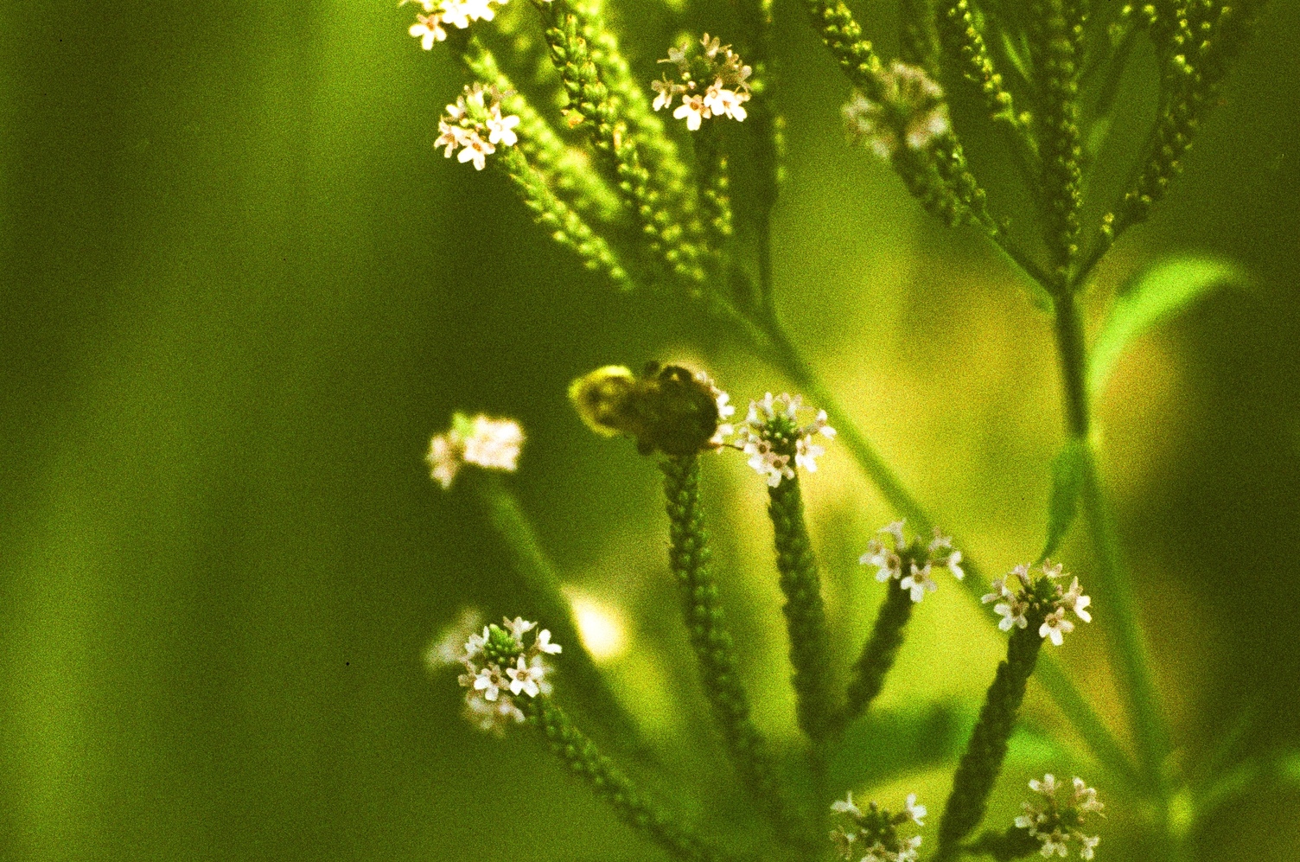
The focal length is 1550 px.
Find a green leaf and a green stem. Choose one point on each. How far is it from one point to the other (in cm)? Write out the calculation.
Green leaf: pixel (1153, 306), depth ≈ 13.2 cm
Green stem: pixel (1111, 557), depth ≈ 13.0 cm
Offset across the image ≈ 2.2 cm
Depth offset = 13.2 - 13.0 = 0.2 cm
Distance = sqrt(offset across the image^2 + depth offset^2) = sqrt(2.2^2 + 0.2^2) = 2.2 cm
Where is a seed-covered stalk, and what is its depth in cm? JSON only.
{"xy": [715, 637], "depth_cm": 11.5}
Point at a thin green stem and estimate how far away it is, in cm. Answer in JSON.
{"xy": [926, 526], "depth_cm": 13.1}
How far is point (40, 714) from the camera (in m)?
0.169
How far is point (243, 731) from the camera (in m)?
0.172
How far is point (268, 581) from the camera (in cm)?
17.5
